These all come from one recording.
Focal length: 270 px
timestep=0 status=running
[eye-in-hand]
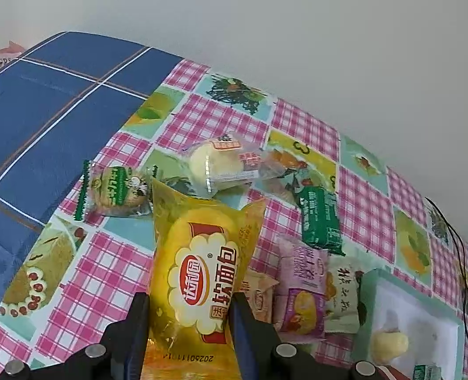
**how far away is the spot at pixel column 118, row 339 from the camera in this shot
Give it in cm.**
7.0

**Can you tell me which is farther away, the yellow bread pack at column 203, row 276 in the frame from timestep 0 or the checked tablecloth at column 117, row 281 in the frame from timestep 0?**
checked tablecloth

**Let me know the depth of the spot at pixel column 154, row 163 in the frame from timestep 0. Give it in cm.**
28.9

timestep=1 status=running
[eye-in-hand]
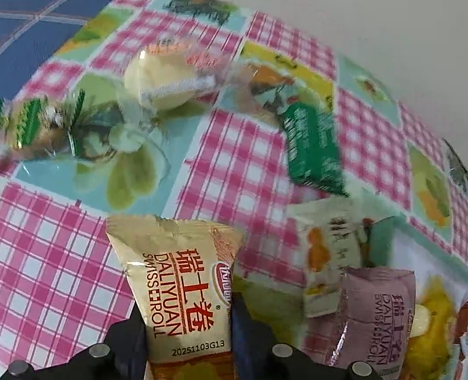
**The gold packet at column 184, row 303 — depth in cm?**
9.3

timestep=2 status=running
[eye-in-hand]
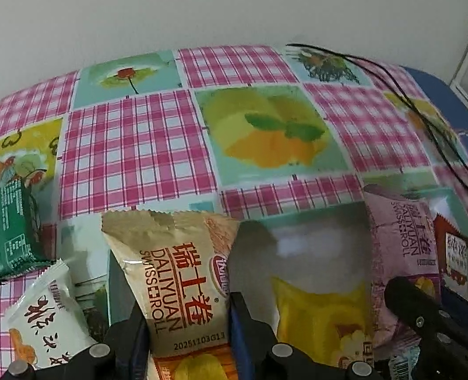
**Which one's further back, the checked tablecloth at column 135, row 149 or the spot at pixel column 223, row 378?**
checked tablecloth at column 135, row 149

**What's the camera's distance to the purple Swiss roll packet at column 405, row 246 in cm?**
13.2

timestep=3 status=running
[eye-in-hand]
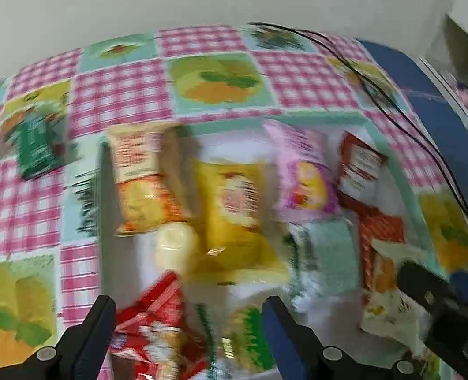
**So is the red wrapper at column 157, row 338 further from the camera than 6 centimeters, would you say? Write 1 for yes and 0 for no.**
1

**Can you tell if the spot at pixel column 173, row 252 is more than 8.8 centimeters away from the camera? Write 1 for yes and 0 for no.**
1

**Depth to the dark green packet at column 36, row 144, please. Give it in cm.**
22.2

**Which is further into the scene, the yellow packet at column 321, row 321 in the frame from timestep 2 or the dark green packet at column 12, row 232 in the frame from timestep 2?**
dark green packet

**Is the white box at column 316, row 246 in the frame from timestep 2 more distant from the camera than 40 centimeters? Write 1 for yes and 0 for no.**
0

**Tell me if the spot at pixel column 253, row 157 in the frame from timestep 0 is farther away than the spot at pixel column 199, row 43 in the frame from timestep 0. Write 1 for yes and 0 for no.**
0

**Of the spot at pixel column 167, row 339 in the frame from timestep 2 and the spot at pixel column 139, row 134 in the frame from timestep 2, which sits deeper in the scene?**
spot at pixel column 139, row 134 in the frame from timestep 2

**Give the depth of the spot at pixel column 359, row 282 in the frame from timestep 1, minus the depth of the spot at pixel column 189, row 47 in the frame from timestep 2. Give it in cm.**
-20.1

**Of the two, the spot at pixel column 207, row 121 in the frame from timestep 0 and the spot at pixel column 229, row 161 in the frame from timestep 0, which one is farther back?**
spot at pixel column 207, row 121 in the frame from timestep 0

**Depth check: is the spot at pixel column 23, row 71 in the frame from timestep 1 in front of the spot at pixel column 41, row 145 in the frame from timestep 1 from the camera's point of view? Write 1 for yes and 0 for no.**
0

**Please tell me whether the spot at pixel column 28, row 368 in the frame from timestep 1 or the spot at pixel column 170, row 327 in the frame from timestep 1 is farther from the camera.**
spot at pixel column 170, row 327 in the frame from timestep 1

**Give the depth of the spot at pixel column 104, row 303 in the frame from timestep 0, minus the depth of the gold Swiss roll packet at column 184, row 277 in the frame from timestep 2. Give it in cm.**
9.3

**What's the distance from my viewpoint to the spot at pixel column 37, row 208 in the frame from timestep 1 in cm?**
14.6

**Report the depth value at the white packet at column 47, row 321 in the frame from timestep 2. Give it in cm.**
11.4

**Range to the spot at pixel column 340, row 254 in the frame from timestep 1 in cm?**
19.0

